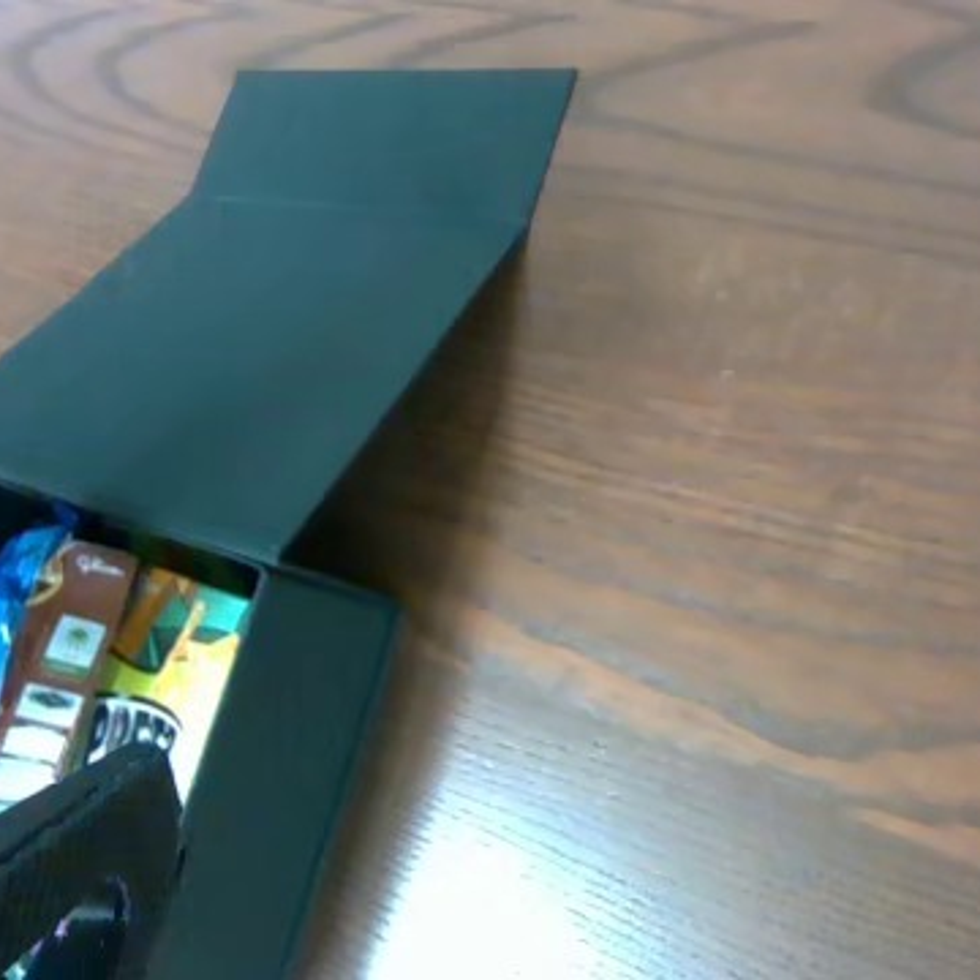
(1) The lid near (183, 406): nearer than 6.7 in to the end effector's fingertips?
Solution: No
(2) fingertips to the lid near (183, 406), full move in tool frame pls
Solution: Left 5.9 in, down 1.6 in and forward 9.6 in
